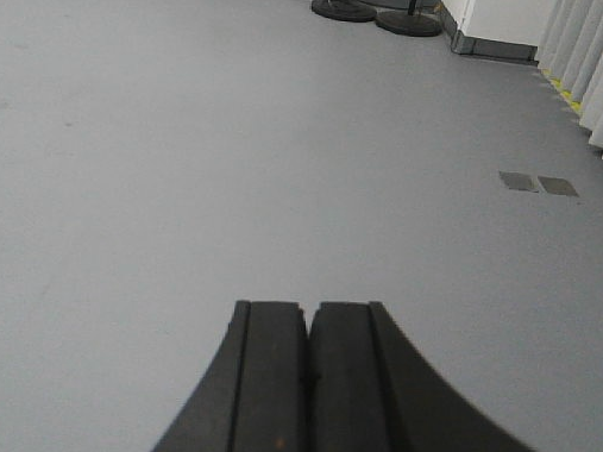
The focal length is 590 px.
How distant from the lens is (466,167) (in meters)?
2.08

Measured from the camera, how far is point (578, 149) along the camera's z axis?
2.31 metres

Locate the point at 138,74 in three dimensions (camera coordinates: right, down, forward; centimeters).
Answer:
(-67.3, -62.8, 240.0)

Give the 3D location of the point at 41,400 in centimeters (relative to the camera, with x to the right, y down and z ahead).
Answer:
(-49.5, 33.0, 115.4)

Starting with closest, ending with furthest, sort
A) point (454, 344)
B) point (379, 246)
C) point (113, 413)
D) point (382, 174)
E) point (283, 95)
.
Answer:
1. point (113, 413)
2. point (454, 344)
3. point (379, 246)
4. point (382, 174)
5. point (283, 95)

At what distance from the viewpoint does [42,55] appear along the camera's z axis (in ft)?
8.02

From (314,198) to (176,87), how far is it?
0.90 meters

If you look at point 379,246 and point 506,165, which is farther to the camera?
point 506,165

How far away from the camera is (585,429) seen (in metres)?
1.24

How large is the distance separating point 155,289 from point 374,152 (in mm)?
998

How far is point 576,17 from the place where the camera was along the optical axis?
2.64 metres

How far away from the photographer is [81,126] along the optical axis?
1998 mm

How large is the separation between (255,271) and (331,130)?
2.864 feet

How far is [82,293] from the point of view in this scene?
4.545ft

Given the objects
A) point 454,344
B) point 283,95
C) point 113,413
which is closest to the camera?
point 113,413

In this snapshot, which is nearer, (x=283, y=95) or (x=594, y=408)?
(x=594, y=408)

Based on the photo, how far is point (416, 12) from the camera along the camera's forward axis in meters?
3.59

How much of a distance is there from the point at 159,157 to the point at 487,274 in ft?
3.49

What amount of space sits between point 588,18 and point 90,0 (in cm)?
245.8

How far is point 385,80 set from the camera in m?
2.67

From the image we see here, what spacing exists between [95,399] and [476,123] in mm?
1826

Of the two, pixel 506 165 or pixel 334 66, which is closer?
pixel 506 165

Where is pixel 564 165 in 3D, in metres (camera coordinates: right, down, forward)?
(0.977, -0.225, 2.173)
